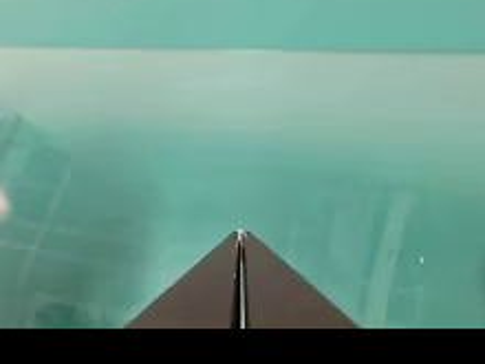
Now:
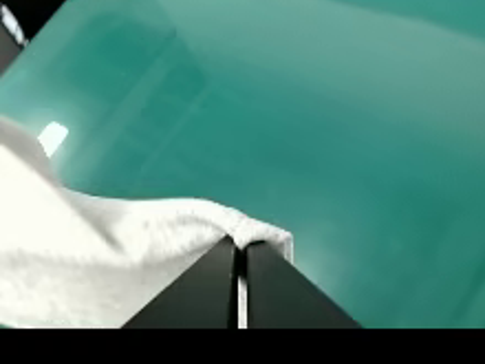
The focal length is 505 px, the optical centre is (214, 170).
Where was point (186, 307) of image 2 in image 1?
on the gripper
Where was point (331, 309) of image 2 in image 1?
on the gripper
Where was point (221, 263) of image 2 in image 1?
on the gripper
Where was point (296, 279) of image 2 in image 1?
on the gripper
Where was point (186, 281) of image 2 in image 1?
on the gripper
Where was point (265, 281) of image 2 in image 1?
on the gripper
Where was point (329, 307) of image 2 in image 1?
on the gripper
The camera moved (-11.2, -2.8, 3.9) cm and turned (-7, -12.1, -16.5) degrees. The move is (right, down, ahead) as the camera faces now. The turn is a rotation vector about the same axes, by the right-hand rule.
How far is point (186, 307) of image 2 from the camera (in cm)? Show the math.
In image 1: it moves with the camera, so can't triangulate
Depth by eye ≈ 11.2 cm
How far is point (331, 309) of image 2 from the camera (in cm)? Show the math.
In image 1: it moves with the camera, so can't triangulate
Depth by eye ≈ 10.9 cm
